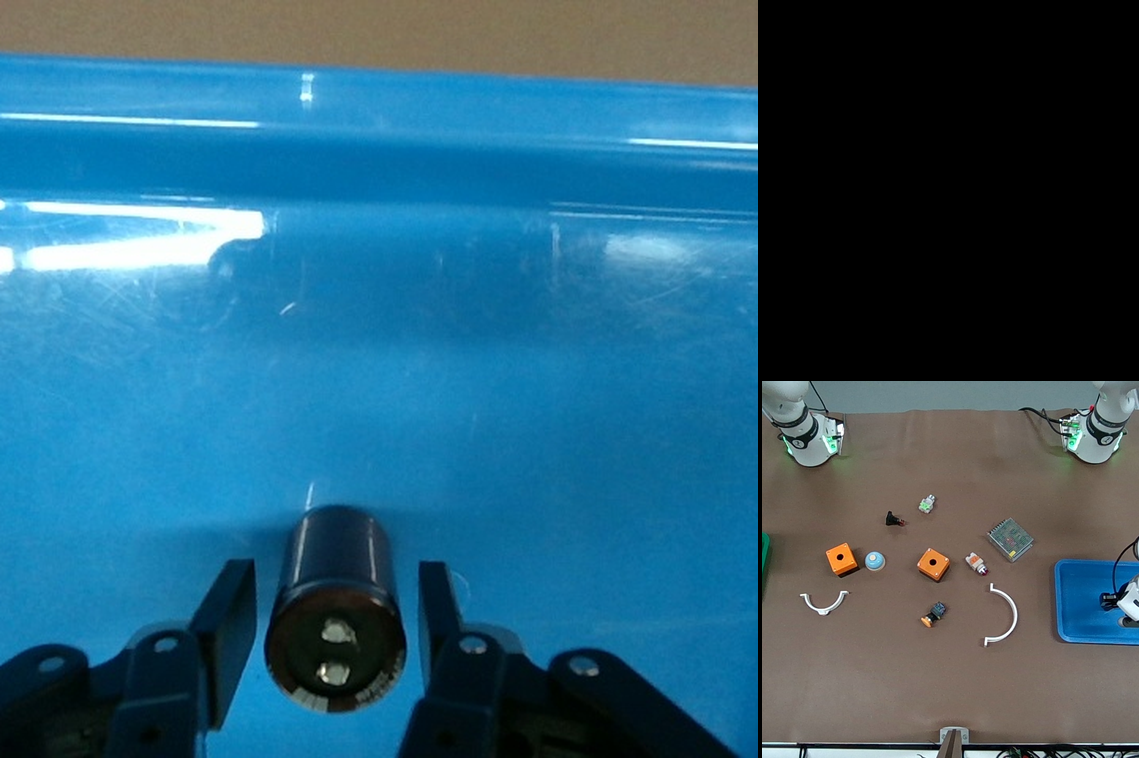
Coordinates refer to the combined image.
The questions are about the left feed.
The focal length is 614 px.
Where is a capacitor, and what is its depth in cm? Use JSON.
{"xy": [337, 609], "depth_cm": 12.7}
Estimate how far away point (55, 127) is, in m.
0.123
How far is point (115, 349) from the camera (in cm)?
15.8
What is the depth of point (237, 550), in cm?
17.0
